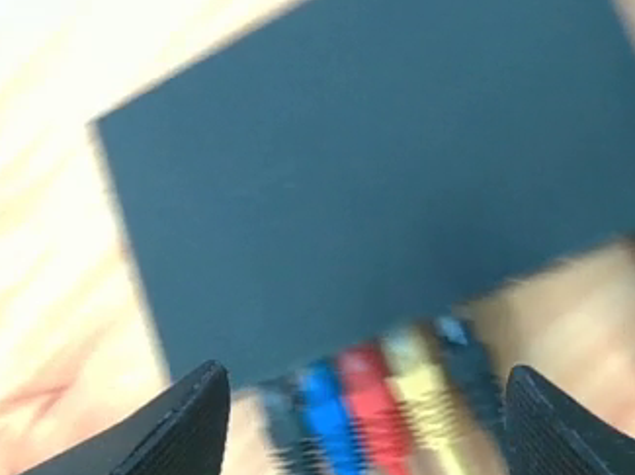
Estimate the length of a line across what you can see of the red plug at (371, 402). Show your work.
True size ≈ 3.4 cm
Edge pixels: (353, 348), (393, 464)
Apparent size = sqrt((393 - 353)^2 + (464 - 348)^2) = 123 px
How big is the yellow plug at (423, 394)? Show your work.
True size ≈ 3.4 cm
Edge pixels: (397, 331), (445, 445)
Apparent size = sqrt((445 - 397)^2 + (445 - 331)^2) = 124 px
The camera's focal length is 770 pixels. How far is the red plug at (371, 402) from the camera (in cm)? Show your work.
Depth = focal length * true size / apparent size = 770 * 3.4 / 123 = 21.3 cm
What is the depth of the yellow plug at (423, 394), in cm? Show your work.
Depth = focal length * true size / apparent size = 770 * 3.4 / 124 = 21.1 cm
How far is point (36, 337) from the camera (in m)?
0.28
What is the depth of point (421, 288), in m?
0.20
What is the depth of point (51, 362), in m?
0.28
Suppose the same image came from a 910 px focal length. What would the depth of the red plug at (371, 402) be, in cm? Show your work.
Depth = focal length * true size / apparent size = 910 * 3.4 / 123 = 25.2 cm
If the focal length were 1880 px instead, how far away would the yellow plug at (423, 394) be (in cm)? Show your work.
Depth = focal length * true size / apparent size = 1880 * 3.4 / 124 = 51.5 cm
